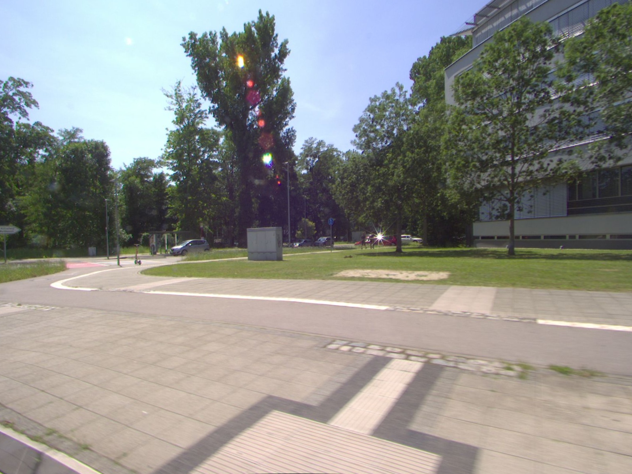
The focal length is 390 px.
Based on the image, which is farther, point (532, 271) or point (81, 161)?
point (81, 161)

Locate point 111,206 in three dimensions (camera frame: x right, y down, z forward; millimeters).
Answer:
(-23493, -3396, 43234)

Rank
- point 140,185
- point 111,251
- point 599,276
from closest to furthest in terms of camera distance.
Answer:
1. point 599,276
2. point 111,251
3. point 140,185

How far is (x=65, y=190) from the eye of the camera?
132 feet

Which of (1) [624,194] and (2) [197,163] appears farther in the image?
(2) [197,163]

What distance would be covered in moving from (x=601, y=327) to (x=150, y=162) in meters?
63.3

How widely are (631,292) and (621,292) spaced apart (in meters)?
0.23

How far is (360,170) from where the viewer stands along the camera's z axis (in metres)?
27.5

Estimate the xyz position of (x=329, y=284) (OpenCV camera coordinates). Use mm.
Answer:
(307, 1100, 9269)

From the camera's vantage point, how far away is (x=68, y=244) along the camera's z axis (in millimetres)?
42709

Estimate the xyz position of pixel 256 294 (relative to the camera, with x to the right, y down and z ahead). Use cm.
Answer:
(-128, 118, 819)

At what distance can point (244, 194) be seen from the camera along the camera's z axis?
5711 cm

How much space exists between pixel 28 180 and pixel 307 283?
4629 centimetres

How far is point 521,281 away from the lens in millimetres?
9018

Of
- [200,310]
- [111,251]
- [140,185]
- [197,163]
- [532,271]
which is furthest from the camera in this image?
[140,185]

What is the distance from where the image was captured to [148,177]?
2363 inches

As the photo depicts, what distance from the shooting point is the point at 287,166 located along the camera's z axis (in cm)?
6757

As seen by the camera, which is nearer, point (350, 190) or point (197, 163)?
point (350, 190)

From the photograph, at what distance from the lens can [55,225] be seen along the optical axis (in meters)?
42.9

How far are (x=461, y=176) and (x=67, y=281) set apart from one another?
17067 mm

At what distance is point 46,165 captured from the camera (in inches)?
1666

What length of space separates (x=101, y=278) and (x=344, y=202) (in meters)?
19.1

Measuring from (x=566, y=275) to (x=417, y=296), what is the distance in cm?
472
